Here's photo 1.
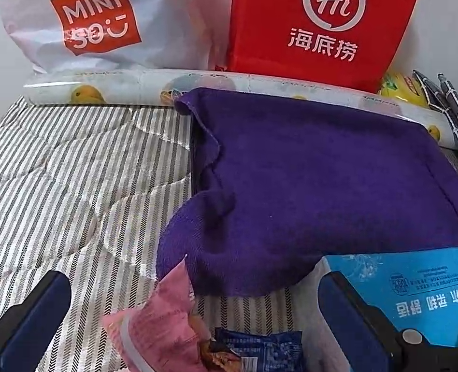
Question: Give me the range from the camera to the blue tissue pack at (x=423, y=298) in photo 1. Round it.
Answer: 6 in

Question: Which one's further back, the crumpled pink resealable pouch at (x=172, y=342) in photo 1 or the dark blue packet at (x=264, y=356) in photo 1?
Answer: The dark blue packet

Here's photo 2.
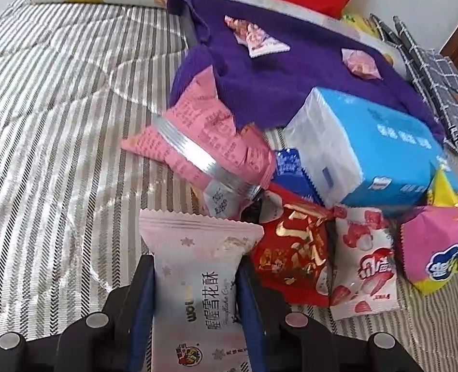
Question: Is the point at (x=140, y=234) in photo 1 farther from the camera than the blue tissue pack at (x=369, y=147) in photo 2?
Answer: Yes

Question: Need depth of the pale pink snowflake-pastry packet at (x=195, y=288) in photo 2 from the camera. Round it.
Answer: 4 in

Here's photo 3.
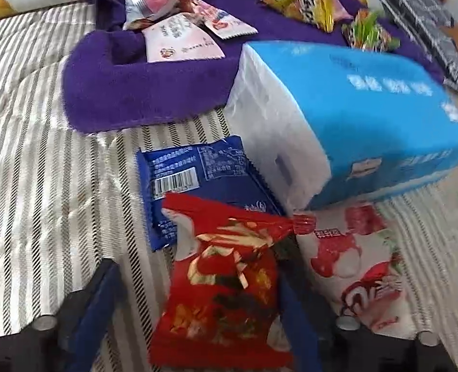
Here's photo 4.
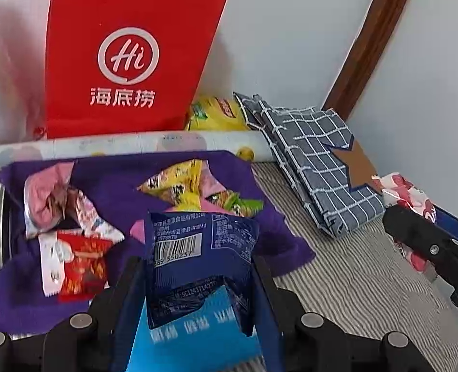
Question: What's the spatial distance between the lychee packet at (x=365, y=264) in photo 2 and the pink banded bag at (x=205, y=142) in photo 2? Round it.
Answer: 5 in

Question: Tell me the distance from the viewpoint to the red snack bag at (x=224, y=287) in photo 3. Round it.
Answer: 4 in

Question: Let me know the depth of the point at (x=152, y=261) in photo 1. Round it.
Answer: 8 in

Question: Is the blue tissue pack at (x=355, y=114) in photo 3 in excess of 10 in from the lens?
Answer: No

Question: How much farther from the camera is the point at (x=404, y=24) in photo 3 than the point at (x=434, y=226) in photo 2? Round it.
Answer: 8 in

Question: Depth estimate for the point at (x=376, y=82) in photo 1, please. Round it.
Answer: 15 in

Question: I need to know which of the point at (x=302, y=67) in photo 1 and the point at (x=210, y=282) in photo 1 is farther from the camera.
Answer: The point at (x=302, y=67) in photo 1

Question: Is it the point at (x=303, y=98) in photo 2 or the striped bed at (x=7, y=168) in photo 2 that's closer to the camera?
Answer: The striped bed at (x=7, y=168) in photo 2

